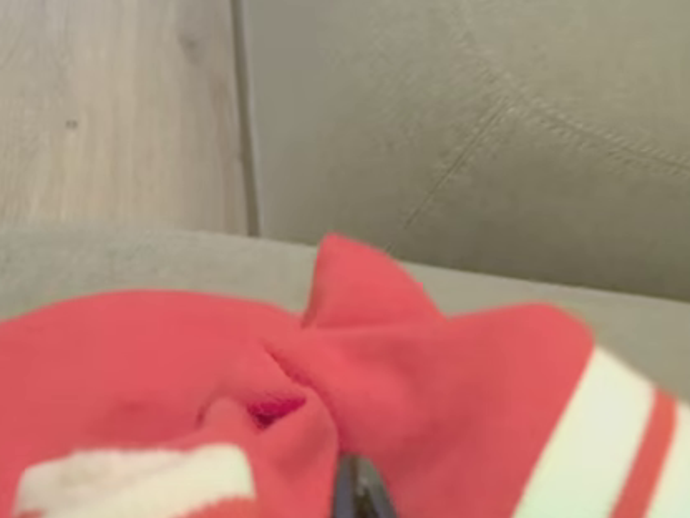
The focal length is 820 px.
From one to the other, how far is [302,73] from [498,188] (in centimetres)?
18.7

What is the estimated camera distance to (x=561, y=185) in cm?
45.0

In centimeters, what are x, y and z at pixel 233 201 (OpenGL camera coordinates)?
(-10.6, 5.2, -79.4)

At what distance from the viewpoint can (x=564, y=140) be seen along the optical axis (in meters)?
0.446

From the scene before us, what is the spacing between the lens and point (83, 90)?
2.684 feet

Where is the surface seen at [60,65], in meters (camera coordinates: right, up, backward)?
(-0.277, 0.186, -0.826)

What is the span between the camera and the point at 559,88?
0.458 m

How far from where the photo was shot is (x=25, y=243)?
0.290m

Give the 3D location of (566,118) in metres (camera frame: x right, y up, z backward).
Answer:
(0.115, 0.071, -0.448)

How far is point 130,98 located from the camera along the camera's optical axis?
2.744 ft

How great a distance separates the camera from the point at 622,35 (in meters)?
0.509

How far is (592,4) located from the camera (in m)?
0.519

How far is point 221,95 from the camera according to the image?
0.889 metres
